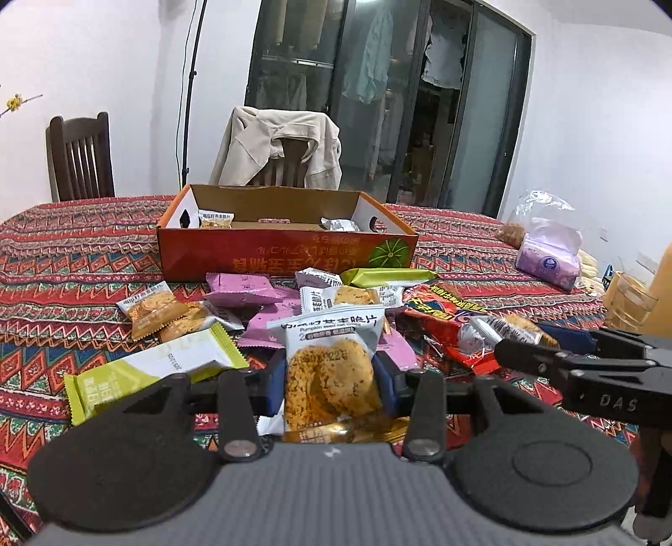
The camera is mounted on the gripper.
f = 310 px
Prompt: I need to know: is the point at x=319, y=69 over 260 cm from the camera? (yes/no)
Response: No.

